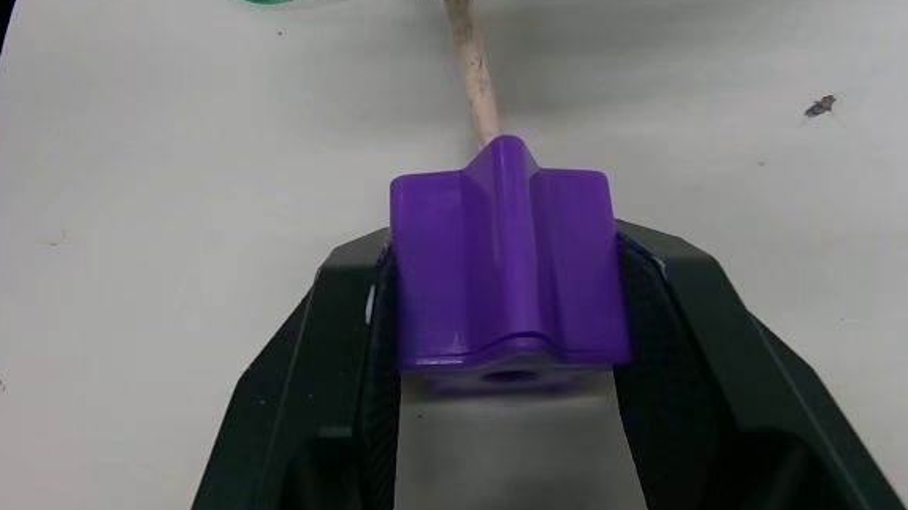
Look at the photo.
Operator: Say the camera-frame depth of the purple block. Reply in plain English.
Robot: It's 0.075 metres away.
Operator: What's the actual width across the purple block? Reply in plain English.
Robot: Best guess: 0.029 metres.
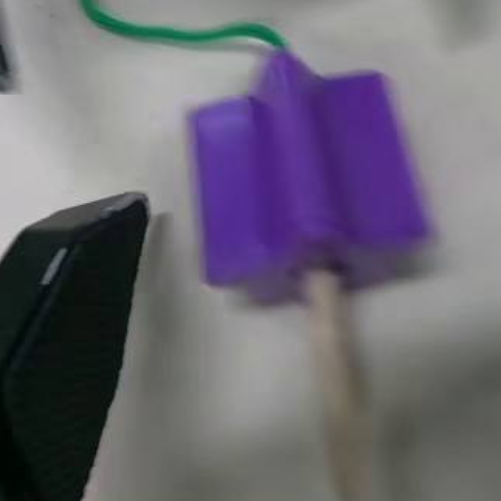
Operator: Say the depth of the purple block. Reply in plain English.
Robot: It's 0.088 metres away.
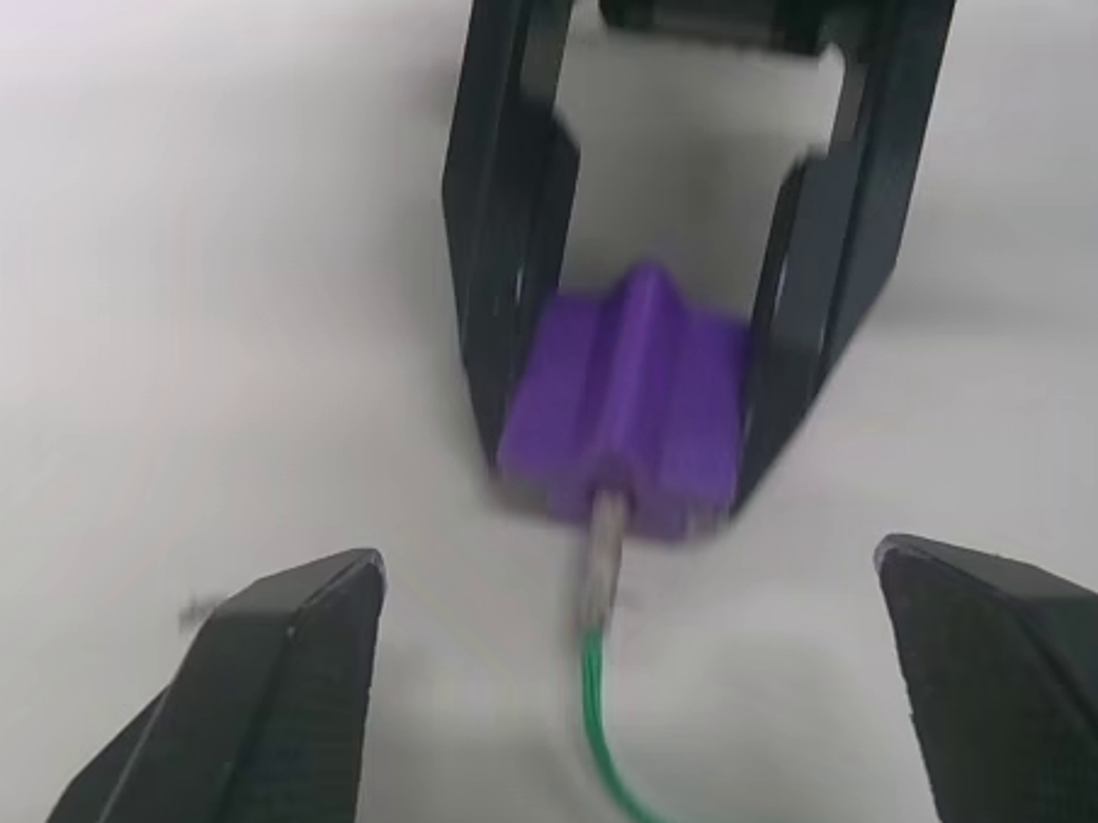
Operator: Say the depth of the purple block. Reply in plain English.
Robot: It's 0.120 metres away.
